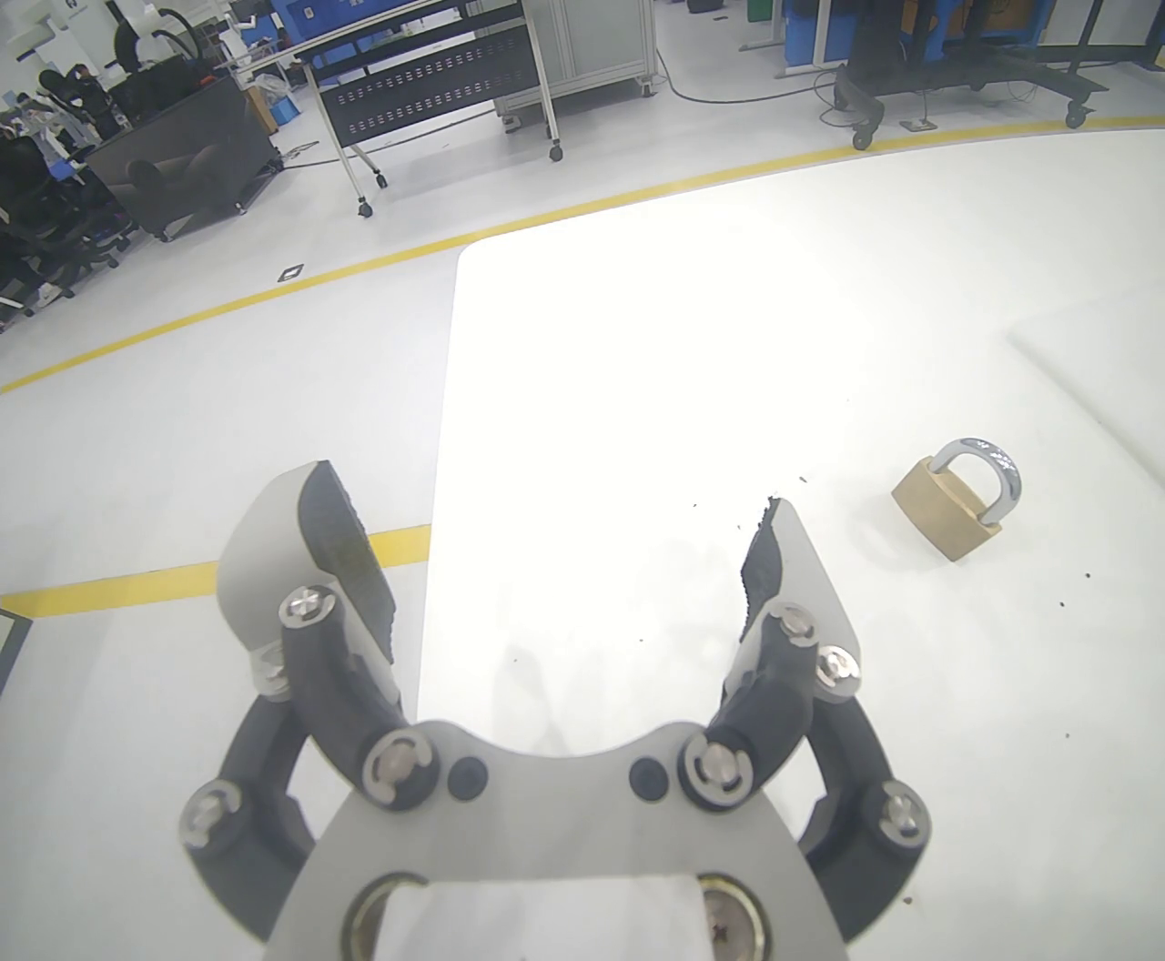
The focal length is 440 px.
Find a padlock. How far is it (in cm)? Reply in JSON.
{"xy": [940, 505], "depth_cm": 19.8}
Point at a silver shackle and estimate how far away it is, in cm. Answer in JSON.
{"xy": [1005, 469], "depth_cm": 16.3}
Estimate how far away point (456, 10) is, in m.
1.776
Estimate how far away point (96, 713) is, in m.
0.958
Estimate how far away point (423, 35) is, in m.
1.733
